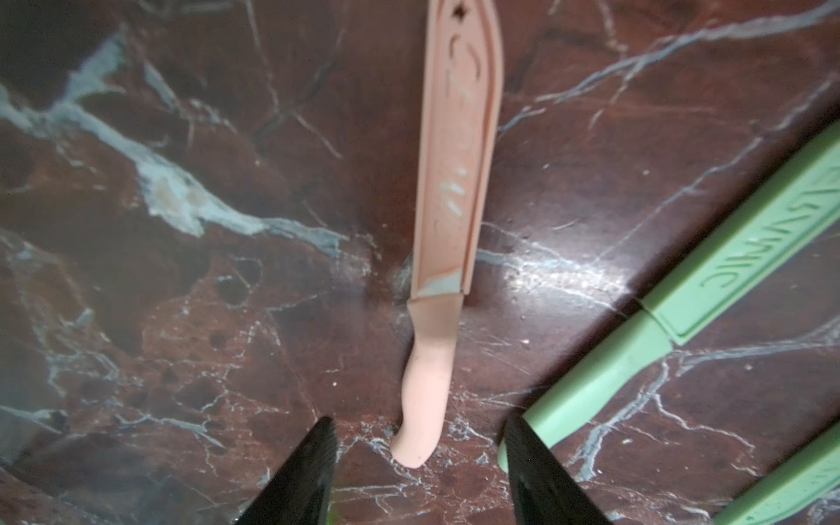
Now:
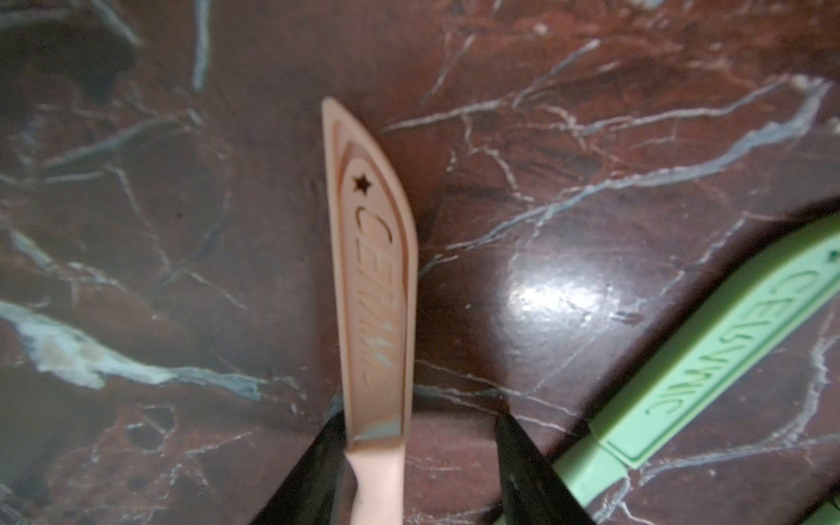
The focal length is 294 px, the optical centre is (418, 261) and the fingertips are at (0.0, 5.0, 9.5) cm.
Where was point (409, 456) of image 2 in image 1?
[465, 328]
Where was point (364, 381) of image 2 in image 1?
[434, 230]
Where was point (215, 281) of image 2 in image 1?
[317, 126]
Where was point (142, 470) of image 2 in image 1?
[225, 325]
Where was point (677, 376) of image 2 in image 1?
[738, 246]
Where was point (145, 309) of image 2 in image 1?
[250, 154]
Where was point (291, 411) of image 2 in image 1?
[366, 271]
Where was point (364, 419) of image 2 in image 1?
[429, 272]
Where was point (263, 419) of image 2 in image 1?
[339, 278]
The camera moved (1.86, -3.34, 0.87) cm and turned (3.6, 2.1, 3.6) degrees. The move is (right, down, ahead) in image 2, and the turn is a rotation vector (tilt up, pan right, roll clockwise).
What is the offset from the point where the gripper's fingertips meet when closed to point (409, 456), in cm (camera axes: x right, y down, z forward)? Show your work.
Same point in image 1: (465, 328)
Lens distortion: small
Corrected for the turn = (465, 328) rotated by (-3.6, -2.1, -3.6) degrees = (459, 345)
Disparity in y = 345 − 456 = -111 px
Pixels from centre = 345 − 261 = 84 px
Depth = (focal length × move down − pixels from centre × move ahead) ÷ disparity = (294 × (-3.34) − 84 × 0.87) ÷ (-111) = (-981.96 − 73.08) ÷ (-111) = -1055.04 ÷ (-111) = 9.5 cm
Right of the camera ≈ -0.3 cm
Down from the camera ≈ 5.9 cm
Offset = (right, down, depth) − fingertips = (-0.3, 5.9, 9.5) − (0.0, 5.0, 9.5) = (-0.3, 0.9, 0.0) cm
Between the fingers? yes
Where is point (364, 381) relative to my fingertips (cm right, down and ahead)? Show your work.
Same point in image 1: (434, 230)
Lens distortion: small
Corrected for the turn = (434, 230) rotated by (-3.6, -2.1, -3.6) degrees = (422, 248)
Disparity in y = 248 − 381 = -133 px
Pixels from centre = 248 − 261 = -13 px
Depth = (focal length × move down − pixels from centre × move ahead) ÷ disparity = (294 × (-3.34) − (-13) × 0.87) ÷ (-133) = (-981.96 − (-11.31)) ÷ (-133) = -970.65 ÷ (-133) = 7.3 cm
Right of the camera ≈ -1.4 cm
Down from the camera ≈ 2.8 cm
Offset = (right, down, depth) − fingertips = (-1.4, 2.8, 7.3) − (0.0, 5.0, 9.5) = (-1.4, -2.2, -2.2) cm
Between the fingers? no
